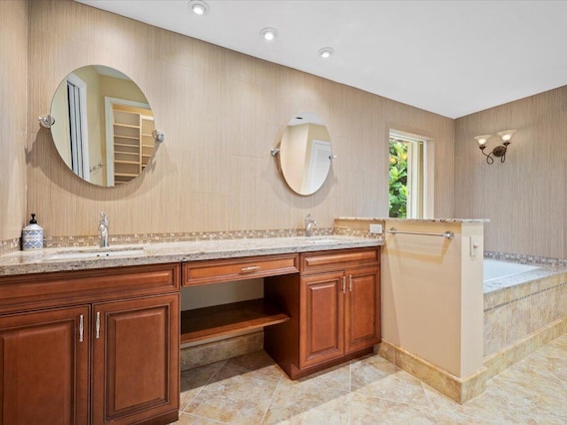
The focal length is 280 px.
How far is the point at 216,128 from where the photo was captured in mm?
2147

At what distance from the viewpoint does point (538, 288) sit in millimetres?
2435

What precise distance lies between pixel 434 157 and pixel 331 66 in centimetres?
201

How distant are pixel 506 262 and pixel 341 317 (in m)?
2.41

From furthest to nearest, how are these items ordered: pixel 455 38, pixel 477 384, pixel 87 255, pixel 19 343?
1. pixel 455 38
2. pixel 477 384
3. pixel 87 255
4. pixel 19 343

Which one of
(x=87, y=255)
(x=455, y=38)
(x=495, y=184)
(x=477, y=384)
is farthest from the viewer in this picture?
(x=495, y=184)

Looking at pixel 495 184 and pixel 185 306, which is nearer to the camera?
pixel 185 306

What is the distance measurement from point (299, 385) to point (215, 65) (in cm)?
238

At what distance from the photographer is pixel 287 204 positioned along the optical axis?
2492mm

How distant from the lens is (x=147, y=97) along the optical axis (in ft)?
6.27

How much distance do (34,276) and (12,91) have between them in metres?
1.02

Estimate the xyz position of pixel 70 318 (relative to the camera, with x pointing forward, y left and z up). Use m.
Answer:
(1.19, 0.93, -0.46)

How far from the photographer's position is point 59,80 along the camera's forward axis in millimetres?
1659

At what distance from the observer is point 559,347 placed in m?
2.42

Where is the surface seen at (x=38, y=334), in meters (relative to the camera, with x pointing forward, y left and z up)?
(1.13, 1.01, -0.51)

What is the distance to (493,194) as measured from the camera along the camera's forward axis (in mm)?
3455

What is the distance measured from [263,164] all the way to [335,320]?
134 cm

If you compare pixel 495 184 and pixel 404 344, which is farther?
pixel 495 184

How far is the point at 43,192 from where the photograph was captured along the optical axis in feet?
5.28

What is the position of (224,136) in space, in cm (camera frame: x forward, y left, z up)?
(218, 47, 60)

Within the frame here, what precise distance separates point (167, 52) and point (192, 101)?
0.36 metres

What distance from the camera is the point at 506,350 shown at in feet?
6.83

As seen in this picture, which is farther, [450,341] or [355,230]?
[355,230]
